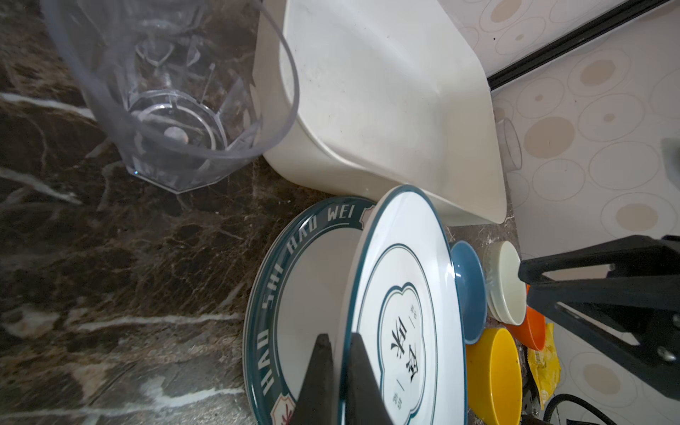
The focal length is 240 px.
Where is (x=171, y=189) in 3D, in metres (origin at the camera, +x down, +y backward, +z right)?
(-0.014, -0.154, -0.107)

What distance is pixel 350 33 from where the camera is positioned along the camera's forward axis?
0.288 metres

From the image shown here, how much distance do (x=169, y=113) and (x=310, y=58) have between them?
0.463 ft

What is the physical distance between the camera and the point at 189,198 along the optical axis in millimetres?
160

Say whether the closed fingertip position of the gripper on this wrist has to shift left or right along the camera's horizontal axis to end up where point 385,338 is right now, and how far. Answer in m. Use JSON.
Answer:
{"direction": "right", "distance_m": 0.029}

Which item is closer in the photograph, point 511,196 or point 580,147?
point 580,147

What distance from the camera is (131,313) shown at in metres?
0.133

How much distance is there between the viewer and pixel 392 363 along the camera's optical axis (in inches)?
5.56

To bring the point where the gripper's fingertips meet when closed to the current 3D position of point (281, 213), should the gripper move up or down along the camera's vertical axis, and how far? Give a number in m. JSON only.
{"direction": "up", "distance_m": 0.050}

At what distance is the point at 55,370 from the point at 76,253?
0.170ft

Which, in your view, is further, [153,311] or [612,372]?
[612,372]

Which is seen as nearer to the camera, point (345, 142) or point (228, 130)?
point (228, 130)

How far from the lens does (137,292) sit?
0.136m

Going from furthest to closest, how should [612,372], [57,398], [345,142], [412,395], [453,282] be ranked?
[612,372] > [345,142] > [453,282] > [412,395] > [57,398]

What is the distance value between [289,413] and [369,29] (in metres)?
0.389

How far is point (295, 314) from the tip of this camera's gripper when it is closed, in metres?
0.092

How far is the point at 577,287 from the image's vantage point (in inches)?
6.12

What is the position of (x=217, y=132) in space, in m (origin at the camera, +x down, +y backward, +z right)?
(-0.054, -0.173, -0.086)

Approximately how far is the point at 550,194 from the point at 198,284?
2.701 feet

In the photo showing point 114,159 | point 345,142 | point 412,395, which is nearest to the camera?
point 114,159

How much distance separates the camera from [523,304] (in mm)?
377

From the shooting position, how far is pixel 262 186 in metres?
0.195

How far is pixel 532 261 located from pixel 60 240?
31.4cm

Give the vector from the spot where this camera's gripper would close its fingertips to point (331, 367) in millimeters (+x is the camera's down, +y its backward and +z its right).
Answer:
(-4, 17, -1)

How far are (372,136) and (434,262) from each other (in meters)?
0.153

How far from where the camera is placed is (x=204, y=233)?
16.2 cm

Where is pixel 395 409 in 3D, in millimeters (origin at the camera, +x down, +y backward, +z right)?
(108, -140, 34)
